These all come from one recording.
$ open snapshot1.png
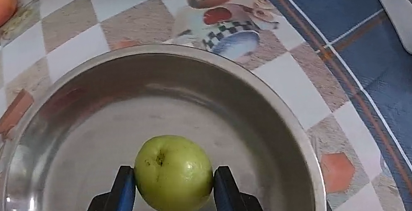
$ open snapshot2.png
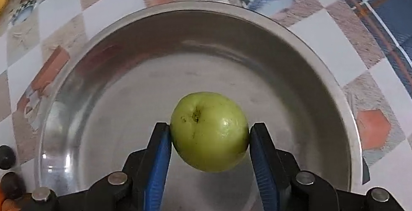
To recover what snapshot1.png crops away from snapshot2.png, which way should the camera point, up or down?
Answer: down
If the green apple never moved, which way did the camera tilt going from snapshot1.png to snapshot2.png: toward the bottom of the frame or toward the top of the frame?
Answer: toward the bottom of the frame
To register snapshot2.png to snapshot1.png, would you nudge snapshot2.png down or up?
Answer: down
